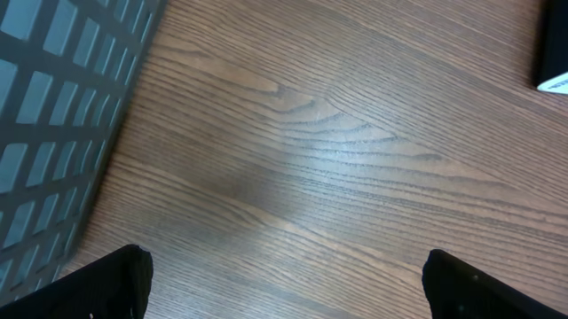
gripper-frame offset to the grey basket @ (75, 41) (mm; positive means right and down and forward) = -109, -63, 91
